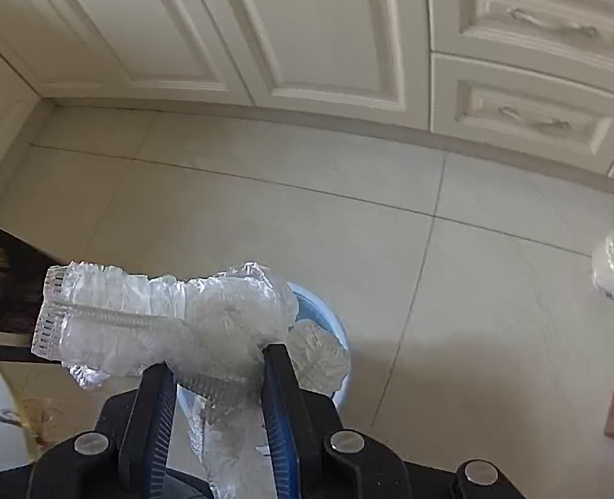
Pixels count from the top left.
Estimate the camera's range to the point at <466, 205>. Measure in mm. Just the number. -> 926
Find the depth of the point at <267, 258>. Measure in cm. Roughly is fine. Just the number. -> 96
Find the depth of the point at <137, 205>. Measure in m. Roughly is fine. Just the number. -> 1.09
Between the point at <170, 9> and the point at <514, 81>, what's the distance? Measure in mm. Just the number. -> 675
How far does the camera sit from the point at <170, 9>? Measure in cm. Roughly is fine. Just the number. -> 78
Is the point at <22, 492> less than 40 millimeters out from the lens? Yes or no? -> No
